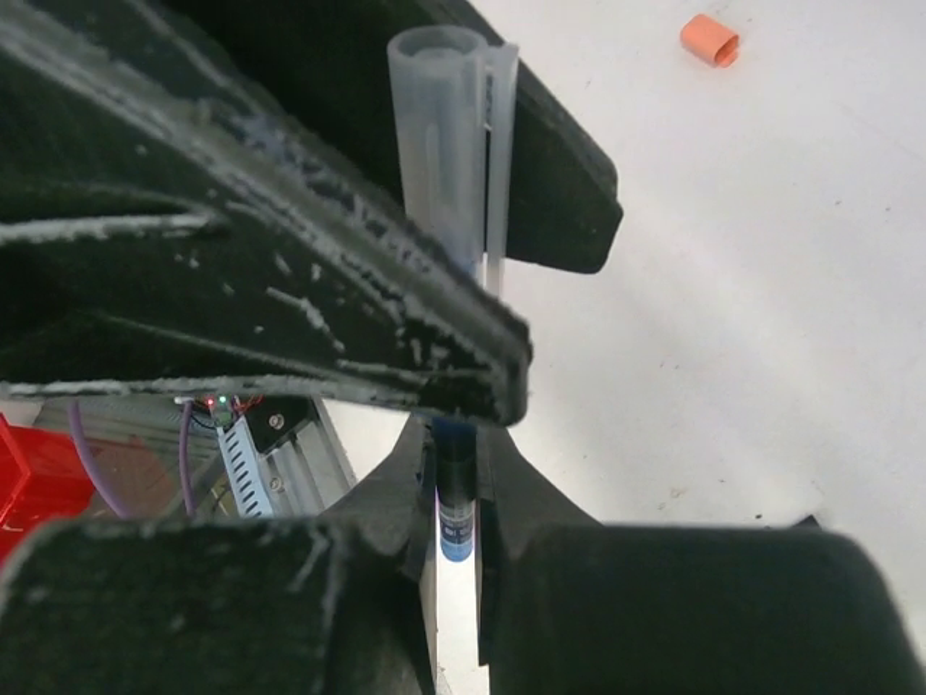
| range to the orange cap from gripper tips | 40.6 cm. |
